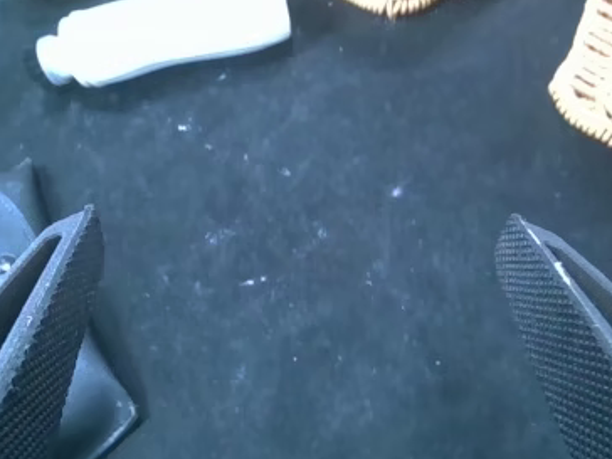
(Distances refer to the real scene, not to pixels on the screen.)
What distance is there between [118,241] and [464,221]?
158mm

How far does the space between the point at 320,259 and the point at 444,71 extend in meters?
0.114

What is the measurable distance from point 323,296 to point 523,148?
0.352ft

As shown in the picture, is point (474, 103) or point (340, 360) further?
point (474, 103)

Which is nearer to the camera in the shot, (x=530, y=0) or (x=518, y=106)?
(x=518, y=106)

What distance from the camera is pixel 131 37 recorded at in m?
0.290

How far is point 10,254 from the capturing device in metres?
0.231

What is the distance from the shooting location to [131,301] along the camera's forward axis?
0.240 metres

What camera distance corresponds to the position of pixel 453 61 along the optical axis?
0.904 ft

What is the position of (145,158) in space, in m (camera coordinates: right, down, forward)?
(-0.084, -0.037, 0.281)

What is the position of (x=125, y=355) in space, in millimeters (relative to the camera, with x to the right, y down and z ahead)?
(-78, 55, 228)

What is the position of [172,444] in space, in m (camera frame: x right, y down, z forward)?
(-0.052, 0.084, 0.206)

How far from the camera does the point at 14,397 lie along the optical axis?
0.081 metres

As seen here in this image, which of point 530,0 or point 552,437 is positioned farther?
point 530,0

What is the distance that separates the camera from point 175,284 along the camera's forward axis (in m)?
0.241

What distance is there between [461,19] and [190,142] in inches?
5.92

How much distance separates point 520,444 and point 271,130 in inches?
6.91

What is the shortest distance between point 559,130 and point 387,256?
9.3 centimetres

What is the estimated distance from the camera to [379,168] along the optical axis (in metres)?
0.252

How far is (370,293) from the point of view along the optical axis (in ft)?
0.731

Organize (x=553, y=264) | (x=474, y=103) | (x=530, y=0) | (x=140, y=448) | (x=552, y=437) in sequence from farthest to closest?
(x=530, y=0), (x=474, y=103), (x=140, y=448), (x=552, y=437), (x=553, y=264)

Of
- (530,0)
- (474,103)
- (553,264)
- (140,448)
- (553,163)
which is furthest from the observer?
(530,0)

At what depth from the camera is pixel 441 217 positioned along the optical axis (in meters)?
0.234
